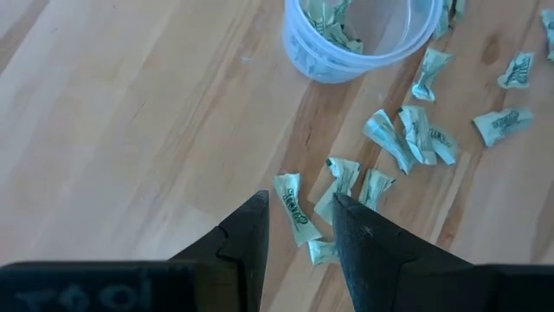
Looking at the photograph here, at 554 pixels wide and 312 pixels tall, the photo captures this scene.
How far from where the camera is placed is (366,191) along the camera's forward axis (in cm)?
25.2

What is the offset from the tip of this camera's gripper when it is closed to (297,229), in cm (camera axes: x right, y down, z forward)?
(0.6, 4.2, 13.4)

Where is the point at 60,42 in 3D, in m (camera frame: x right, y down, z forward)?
(-0.179, -0.095, 0.227)

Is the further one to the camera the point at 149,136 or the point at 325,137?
the point at 325,137

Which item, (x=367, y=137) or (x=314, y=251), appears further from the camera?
(x=367, y=137)

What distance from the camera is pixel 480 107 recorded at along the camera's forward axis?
28.1 centimetres

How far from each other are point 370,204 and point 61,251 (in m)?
0.256

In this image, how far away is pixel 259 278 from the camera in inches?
3.41

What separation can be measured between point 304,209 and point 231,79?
13.1 cm

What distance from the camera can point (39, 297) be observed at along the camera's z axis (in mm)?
34

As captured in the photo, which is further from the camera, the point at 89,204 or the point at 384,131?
the point at 384,131

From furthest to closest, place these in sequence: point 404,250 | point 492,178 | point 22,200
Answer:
point 492,178
point 22,200
point 404,250

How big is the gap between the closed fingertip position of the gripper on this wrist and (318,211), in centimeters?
13.3

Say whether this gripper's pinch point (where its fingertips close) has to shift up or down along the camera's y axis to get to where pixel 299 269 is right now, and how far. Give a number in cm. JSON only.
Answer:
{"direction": "down", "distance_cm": 7.7}

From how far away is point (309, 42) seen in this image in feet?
0.608

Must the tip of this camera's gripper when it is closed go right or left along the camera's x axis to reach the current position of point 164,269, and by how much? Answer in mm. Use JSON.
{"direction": "left", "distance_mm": 24}

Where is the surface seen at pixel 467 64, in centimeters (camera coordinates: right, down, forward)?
(19.1, -9.6, 28.2)

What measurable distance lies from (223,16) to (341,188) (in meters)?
0.184

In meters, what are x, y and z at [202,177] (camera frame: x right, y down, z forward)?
(-0.065, 0.016, 0.238)

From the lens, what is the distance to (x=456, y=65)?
28.0 cm

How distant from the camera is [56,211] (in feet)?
0.720

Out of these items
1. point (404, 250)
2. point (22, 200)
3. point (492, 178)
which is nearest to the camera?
point (404, 250)

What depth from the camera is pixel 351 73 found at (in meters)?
0.203

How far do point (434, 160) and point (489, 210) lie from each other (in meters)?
0.089

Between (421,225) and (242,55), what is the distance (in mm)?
229

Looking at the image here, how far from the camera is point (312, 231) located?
244 millimetres

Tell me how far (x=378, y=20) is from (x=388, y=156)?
132mm
